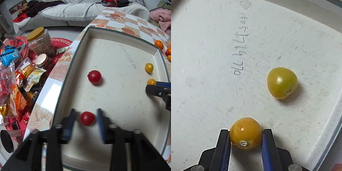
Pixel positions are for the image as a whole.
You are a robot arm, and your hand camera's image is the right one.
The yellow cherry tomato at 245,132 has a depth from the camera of 4.5in.
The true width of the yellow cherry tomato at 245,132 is 0.9in.
